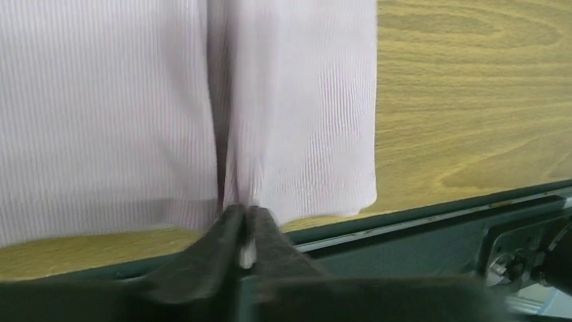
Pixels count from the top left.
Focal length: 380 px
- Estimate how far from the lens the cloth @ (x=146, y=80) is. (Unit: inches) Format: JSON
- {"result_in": 5.5}
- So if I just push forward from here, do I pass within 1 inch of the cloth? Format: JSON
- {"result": false}
